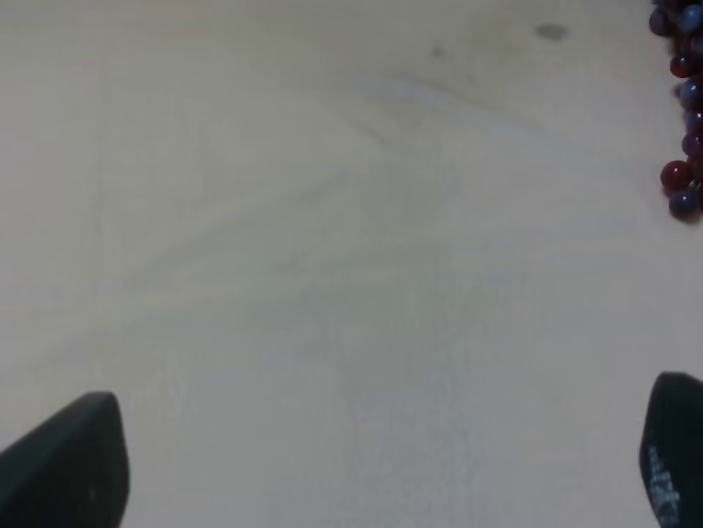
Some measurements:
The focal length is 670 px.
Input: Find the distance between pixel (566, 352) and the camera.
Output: 38.1 cm
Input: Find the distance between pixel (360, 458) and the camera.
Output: 34.8 cm
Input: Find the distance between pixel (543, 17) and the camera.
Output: 53.3 cm
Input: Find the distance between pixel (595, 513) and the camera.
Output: 33.5 cm
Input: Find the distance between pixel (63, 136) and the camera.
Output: 46.4 cm
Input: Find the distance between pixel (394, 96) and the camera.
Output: 48.6 cm
